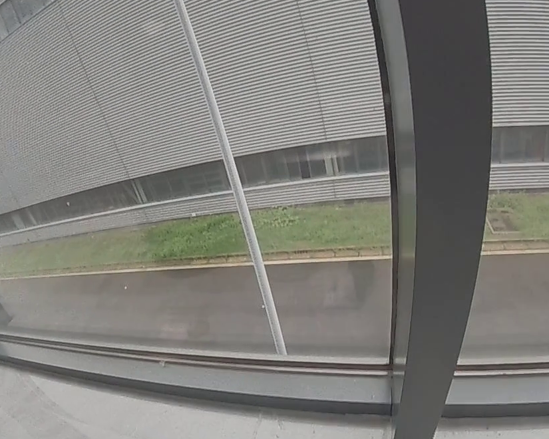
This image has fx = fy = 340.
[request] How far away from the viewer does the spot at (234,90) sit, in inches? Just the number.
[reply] 18
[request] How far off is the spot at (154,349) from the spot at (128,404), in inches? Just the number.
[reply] 6
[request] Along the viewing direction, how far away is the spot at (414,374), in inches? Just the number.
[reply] 16
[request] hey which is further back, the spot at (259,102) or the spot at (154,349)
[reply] spot at (154,349)
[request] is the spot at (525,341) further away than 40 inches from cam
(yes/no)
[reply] No
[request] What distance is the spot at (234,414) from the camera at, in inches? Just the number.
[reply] 26
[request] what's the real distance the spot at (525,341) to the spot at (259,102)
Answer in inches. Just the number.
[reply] 25
